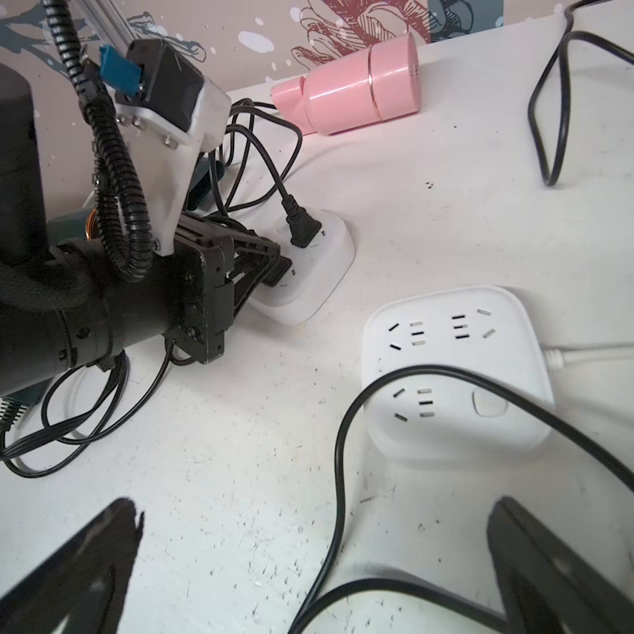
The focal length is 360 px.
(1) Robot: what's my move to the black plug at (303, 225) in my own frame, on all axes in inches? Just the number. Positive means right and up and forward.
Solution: [-0.4, 0.6, 9.2]
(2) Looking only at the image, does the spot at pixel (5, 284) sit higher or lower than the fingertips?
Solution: higher
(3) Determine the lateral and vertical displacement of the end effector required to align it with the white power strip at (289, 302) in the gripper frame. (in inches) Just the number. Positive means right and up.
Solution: [-0.8, -1.2]
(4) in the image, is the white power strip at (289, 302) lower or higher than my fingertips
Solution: higher
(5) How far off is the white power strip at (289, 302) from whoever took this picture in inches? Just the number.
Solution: 11.0
